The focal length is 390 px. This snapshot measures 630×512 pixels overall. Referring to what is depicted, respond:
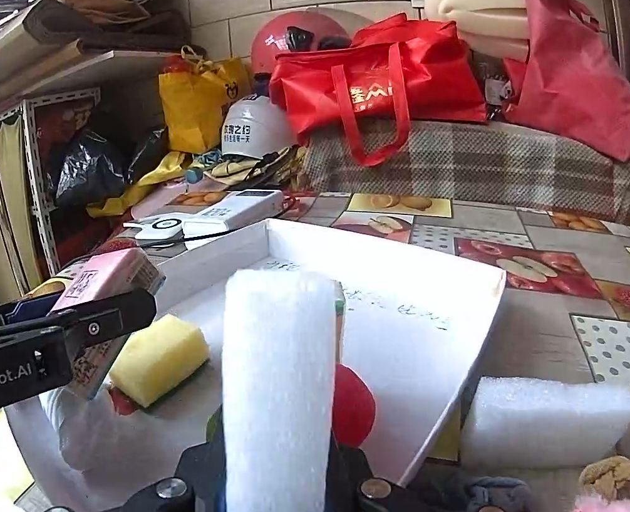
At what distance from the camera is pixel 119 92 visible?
1.108 meters

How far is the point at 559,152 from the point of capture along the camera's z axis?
581 millimetres

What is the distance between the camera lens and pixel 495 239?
0.454 meters

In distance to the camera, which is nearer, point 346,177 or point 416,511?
point 416,511

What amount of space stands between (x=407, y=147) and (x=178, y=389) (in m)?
0.620

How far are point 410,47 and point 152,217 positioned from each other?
54.9cm

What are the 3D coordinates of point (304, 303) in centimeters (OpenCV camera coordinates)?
(-0.2, 0.9, 6.9)

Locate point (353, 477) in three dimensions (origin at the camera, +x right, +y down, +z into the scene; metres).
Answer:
(0.010, 0.052, 0.081)

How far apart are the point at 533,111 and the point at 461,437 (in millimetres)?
680

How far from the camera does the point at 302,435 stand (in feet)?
0.220

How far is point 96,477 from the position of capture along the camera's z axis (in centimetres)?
15.3

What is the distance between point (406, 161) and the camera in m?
0.709

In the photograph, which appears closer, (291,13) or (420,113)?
(420,113)

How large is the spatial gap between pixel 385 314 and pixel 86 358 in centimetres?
22.0

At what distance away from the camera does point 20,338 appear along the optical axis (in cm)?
9.3

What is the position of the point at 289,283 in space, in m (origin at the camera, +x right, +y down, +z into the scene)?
(-0.005, 0.005, 0.070)

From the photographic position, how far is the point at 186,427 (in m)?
0.191

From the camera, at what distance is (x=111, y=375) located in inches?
7.93

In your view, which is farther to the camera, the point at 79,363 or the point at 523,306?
the point at 523,306

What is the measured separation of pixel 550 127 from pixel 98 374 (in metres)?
0.763

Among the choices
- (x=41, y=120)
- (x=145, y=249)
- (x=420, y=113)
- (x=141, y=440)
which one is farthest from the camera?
(x=41, y=120)

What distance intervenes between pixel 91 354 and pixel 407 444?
0.161 metres

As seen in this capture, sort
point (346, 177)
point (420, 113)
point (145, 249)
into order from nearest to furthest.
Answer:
point (145, 249)
point (420, 113)
point (346, 177)
